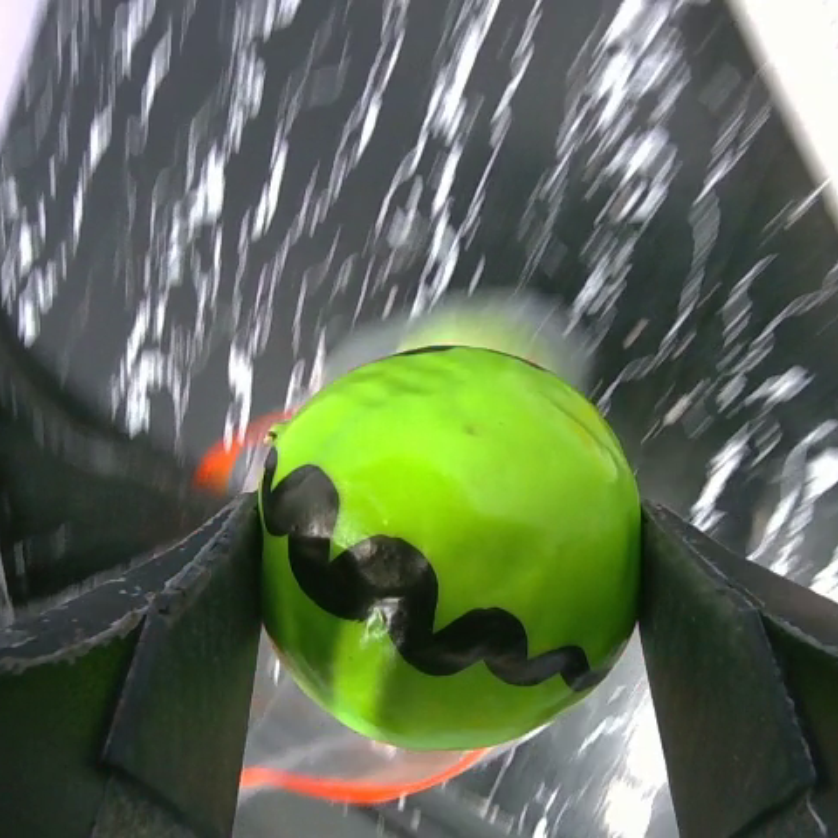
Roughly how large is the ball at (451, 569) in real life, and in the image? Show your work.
Physical span ≈ 7.1 cm
Edge pixels: (444, 346), (457, 747)
Apparent span = √((457 - 444)² + (747 - 346)²) = 401 px
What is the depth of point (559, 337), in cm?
40.0
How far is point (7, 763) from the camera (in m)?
0.057
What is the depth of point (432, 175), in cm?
43.5
